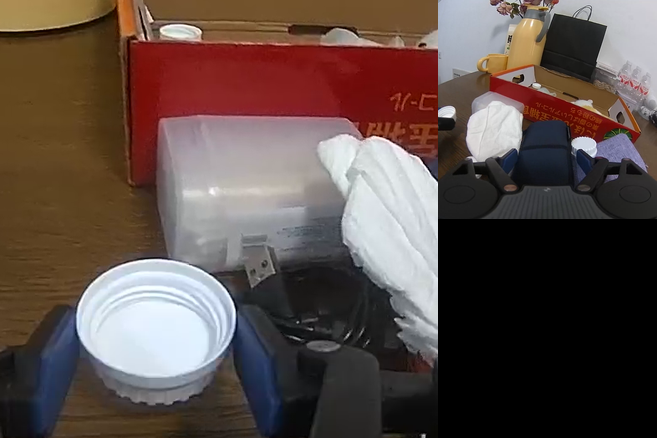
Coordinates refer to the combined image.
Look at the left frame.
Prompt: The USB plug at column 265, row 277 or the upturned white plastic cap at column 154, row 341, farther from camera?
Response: the USB plug

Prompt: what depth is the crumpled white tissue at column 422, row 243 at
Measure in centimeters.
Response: 18.9 cm

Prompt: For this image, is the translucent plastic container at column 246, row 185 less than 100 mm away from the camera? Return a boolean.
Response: false

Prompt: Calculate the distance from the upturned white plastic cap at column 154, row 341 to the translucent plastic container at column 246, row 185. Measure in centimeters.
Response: 8.3 cm

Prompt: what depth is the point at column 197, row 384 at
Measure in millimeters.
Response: 143 mm

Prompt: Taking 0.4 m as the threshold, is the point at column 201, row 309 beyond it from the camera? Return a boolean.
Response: false

